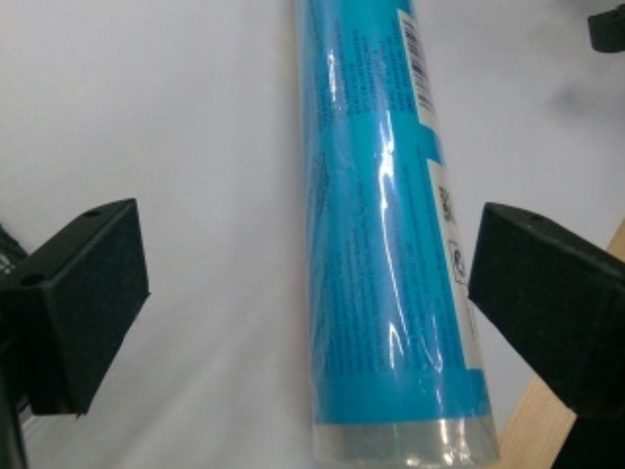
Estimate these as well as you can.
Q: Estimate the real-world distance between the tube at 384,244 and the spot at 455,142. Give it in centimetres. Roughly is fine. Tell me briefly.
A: Between the tube at 384,244 and the spot at 455,142, the distance is 12 centimetres.
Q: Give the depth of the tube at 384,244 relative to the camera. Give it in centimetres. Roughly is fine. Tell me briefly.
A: Measured from the camera, the tube at 384,244 is 15 centimetres away.
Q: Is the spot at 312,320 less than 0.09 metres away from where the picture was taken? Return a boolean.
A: false
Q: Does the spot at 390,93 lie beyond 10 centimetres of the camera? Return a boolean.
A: true
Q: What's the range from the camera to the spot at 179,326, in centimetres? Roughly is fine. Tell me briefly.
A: Seen from the camera, the spot at 179,326 lies at a depth of 18 centimetres.
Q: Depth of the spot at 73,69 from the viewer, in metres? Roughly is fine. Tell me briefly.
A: Measured from the camera, the spot at 73,69 is 0.22 metres away.
